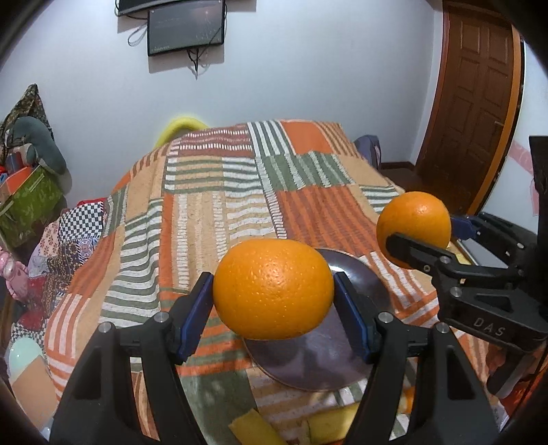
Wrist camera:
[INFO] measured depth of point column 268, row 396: 6.5 in
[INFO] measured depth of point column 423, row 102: 55.9 in
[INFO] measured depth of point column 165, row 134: 39.7 in
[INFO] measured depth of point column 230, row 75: 37.0 in
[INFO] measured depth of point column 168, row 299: 8.9 in
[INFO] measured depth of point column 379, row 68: 44.0 in
